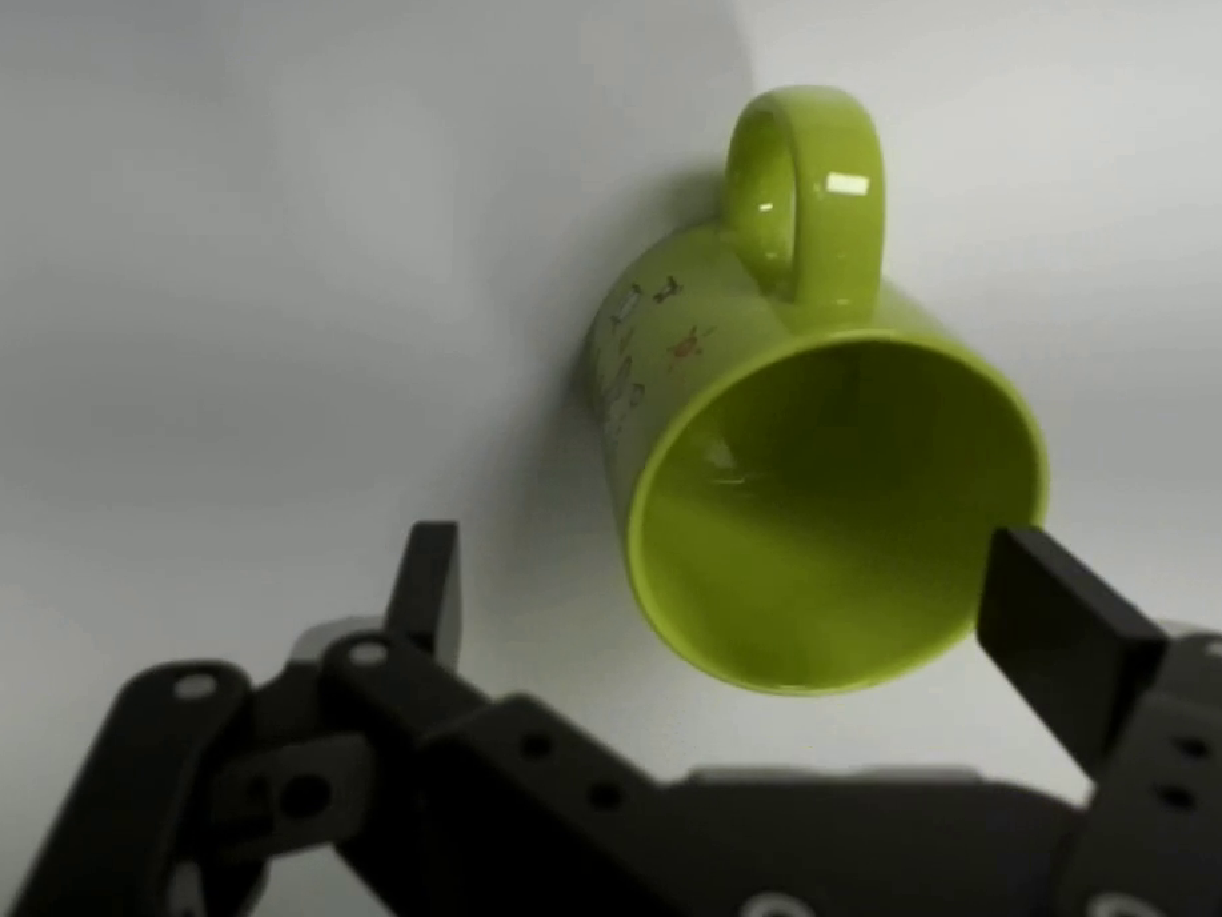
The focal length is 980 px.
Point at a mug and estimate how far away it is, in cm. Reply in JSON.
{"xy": [830, 491], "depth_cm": 25.8}
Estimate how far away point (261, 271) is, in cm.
26.1
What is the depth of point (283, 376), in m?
0.275
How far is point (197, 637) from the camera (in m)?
0.315
